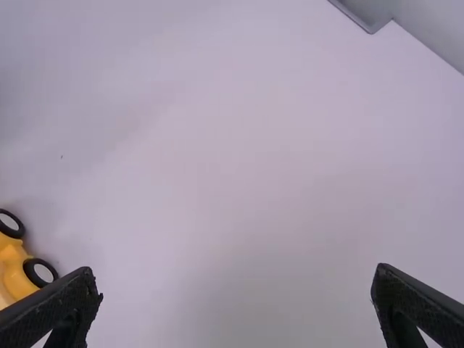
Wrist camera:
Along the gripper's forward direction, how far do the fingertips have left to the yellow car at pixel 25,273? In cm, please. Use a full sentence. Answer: The forward offset of the yellow car at pixel 25,273 from the gripper's fingertips along the gripper's pointing direction is 6.6 cm.
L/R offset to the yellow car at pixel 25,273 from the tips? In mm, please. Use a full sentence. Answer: Lining my fingers up with the yellow car at pixel 25,273 takes a sideways move of 136 mm to the left.
